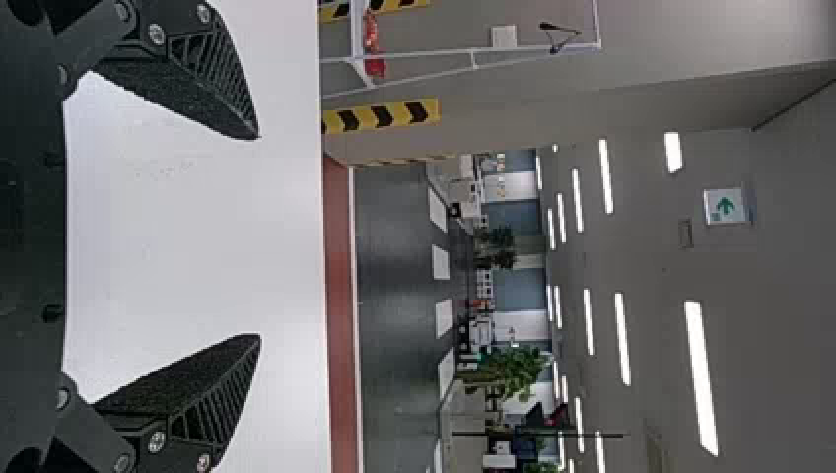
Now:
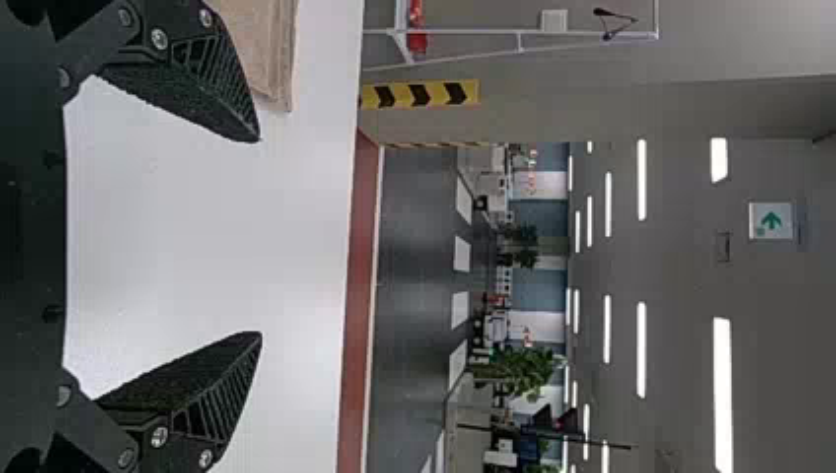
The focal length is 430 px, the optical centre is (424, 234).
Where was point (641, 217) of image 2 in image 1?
[609, 211]
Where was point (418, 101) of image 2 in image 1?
[382, 122]
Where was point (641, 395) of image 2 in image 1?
[627, 382]
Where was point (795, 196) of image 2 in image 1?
[744, 181]
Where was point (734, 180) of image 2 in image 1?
[688, 170]
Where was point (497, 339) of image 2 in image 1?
[484, 343]
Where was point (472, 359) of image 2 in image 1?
[460, 366]
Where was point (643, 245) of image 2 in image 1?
[614, 237]
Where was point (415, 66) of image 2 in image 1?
[375, 88]
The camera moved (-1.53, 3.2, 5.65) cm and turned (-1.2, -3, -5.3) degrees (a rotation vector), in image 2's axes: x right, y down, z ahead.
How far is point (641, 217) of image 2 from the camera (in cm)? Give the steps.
Match in image 1: (609, 211)
Lens distortion: small
Without the rotation = (609, 211) rotated by (1.2, 3, 5.3) degrees = (638, 220)
Shift in x = 638 - 641 = -3 px, too small to triangulate
Depth: about 603.9 cm
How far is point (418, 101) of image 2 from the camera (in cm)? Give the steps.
Match in image 1: (382, 122)
Lens distortion: small
Without the rotation = (382, 122) rotated by (1.2, 3, 5.3) degrees = (415, 110)
Shift in y = 110 - 101 = 9 px, too small to triangulate
Depth: about 223.7 cm
